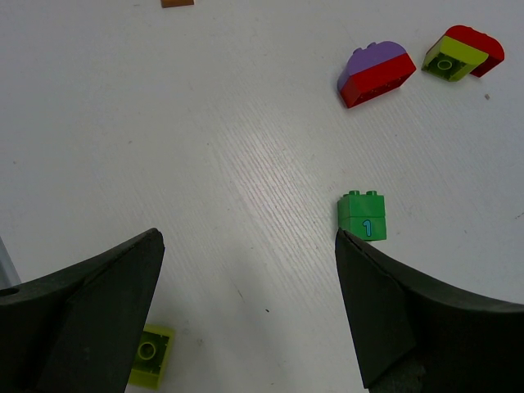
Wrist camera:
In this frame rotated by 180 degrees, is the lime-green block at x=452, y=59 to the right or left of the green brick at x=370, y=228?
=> left
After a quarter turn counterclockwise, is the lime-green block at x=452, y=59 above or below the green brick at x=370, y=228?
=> above
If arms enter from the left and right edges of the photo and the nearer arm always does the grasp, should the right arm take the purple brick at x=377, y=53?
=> yes
